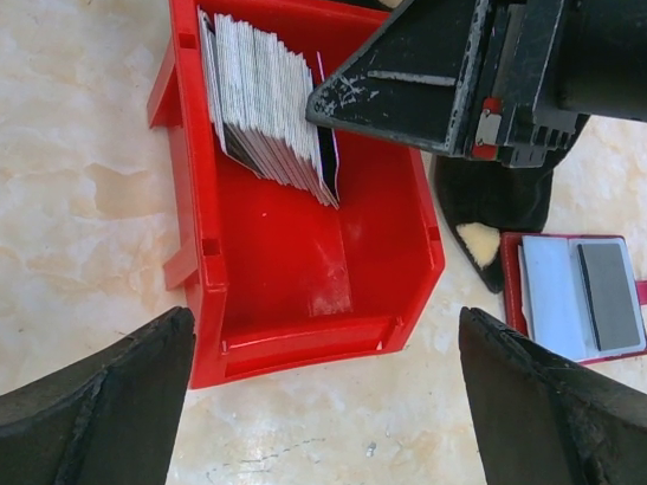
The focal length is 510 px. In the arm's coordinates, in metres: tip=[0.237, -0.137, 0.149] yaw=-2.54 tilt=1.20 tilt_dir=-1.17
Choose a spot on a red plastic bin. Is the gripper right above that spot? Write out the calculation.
Red plastic bin: at (306, 277)
Where the gripper would land: (229, 347)
Gap right in the picture ~ 0.059 m
Gap up in the picture ~ 0.048 m
Picture right, in the arm's axes = (cos(yaw), sin(yaw)) = (cos(-2.54), sin(-2.54)) = (-0.824, -0.566)
Picture up, in the arm's axes = (-sin(yaw), cos(yaw)) = (0.566, -0.824)
Move = gap right * picture right + gap up * picture up = 0.059 * (-0.824, -0.566) + 0.048 * (0.566, -0.824) = (-0.021, -0.073) m
Goal = tip + move = (0.237, -0.137) + (-0.021, -0.073) = (0.216, -0.210) m
Length of the move = sqrt((-0.021)**2 + (-0.073)**2) = 0.076 m
Lined up (within 0.02 m)? 0.076 >= 0.02, so no
